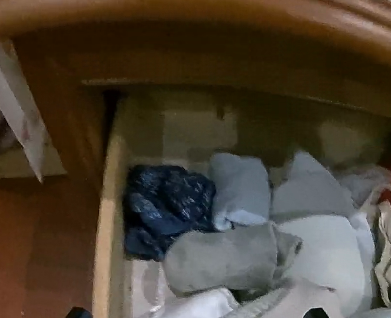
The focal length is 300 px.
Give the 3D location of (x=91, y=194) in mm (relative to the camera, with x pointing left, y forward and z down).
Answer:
(98, 273, 31)

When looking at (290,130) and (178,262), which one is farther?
(290,130)

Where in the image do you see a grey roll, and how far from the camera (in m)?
(226,259), 0.193 m

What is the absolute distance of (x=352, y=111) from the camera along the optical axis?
33.4cm

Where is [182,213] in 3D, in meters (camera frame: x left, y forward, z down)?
(0.010, 0.237, 0.043)

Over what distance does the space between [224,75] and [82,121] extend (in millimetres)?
100

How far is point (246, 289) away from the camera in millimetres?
191

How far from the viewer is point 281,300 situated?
0.152 meters

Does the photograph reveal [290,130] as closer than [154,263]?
No

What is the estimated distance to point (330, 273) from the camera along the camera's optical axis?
21.2 centimetres

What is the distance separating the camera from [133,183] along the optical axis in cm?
26.3

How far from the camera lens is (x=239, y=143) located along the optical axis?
351 mm

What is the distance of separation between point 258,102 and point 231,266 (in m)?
0.197

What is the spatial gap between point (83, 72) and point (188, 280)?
14.9cm

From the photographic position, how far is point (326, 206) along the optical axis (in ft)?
0.817

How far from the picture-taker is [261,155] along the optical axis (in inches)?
13.62

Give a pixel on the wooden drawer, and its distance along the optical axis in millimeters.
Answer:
[103,259], 191 millimeters

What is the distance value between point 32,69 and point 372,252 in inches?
11.37

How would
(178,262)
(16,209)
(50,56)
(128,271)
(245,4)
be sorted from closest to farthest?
1. (245,4)
2. (50,56)
3. (178,262)
4. (128,271)
5. (16,209)
